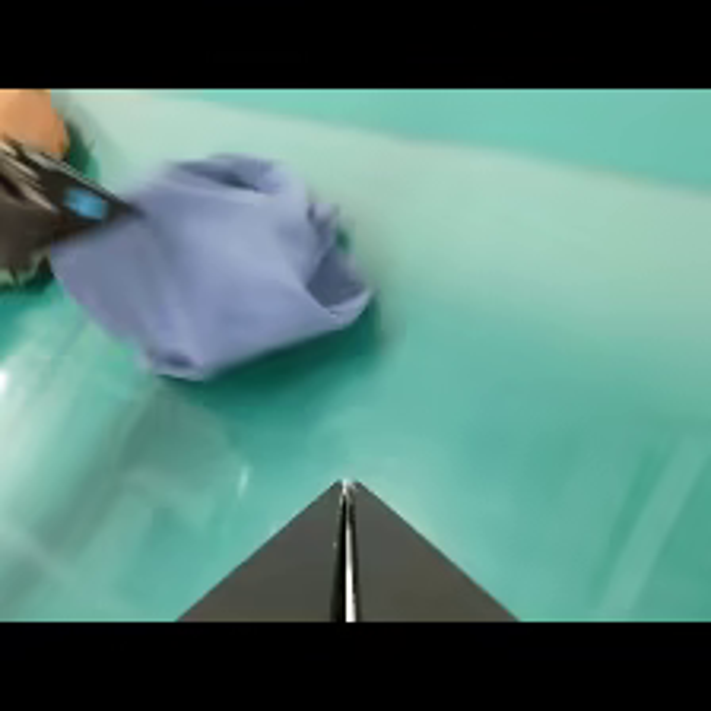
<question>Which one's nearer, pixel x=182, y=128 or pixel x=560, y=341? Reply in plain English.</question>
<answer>The nearer to the camera, of pixel x=182, y=128 and pixel x=560, y=341, is pixel x=560, y=341.</answer>
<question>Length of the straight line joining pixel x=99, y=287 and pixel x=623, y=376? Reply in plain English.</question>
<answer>Measured point to point, pixel x=99, y=287 and pixel x=623, y=376 are 0.371 m apart.</answer>
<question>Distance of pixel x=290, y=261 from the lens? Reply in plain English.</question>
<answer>Pixel x=290, y=261 sits 0.524 m from the camera.</answer>
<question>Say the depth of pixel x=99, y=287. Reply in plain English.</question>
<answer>The camera is separated from pixel x=99, y=287 by 0.524 m.</answer>
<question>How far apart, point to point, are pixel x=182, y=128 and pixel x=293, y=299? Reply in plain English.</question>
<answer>The estimated distance from pixel x=293, y=299 to pixel x=182, y=128 is 0.338 m.</answer>
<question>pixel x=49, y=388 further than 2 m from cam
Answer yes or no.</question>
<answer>no</answer>
